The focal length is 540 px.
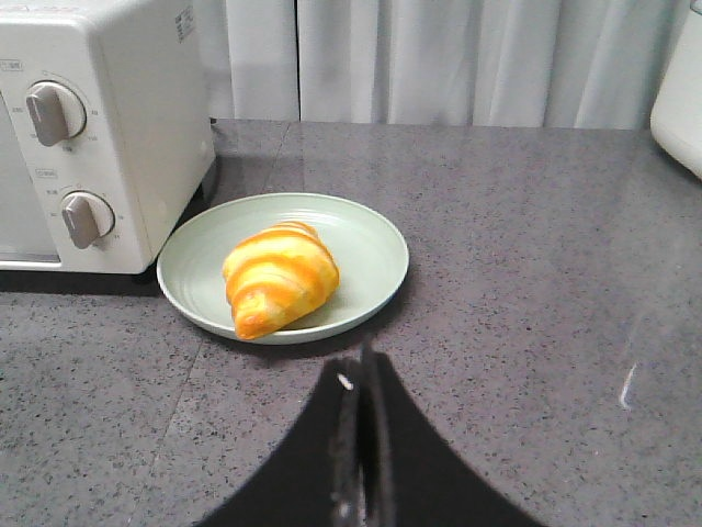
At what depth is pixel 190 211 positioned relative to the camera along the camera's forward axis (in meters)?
0.538

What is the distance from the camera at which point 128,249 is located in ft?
1.287

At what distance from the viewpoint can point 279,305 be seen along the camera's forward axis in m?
0.346

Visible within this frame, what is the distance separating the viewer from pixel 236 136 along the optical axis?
69.9 centimetres

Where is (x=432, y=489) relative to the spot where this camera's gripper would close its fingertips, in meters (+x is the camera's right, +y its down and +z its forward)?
(0.008, -0.002, -0.049)

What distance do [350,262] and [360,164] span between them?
0.701 feet

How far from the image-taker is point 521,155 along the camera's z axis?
0.661 metres

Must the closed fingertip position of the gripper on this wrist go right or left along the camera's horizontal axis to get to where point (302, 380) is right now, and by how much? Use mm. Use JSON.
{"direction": "left", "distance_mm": 33}

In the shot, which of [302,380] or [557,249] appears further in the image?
[557,249]

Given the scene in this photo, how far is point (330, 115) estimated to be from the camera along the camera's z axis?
2.444ft

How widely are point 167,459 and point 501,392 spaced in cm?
20.6

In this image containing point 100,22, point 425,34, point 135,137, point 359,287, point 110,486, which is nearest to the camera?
point 110,486

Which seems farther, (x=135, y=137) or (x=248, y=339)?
(x=135, y=137)

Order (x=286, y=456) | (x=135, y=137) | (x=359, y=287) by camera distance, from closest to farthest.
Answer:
1. (x=286, y=456)
2. (x=135, y=137)
3. (x=359, y=287)

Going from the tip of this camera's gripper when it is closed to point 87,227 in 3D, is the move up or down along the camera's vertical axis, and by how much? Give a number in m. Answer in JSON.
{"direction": "up", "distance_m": 0.047}

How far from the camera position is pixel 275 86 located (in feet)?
2.372

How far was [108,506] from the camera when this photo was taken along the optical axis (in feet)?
0.923

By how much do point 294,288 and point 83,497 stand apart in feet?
0.535

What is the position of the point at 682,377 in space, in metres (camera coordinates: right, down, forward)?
(0.223, 0.084, 0.362)

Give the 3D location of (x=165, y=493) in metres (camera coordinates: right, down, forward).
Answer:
(-0.097, 0.128, 0.288)

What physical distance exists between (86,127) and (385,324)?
9.46 inches

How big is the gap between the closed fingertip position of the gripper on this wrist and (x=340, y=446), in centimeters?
3.8

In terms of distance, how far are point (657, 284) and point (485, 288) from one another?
0.143 m

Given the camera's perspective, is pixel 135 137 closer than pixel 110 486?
No

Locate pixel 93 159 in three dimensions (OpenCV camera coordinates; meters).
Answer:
(-0.164, -0.059, 0.352)

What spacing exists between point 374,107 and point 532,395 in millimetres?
489

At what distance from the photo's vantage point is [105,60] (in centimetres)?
33.0
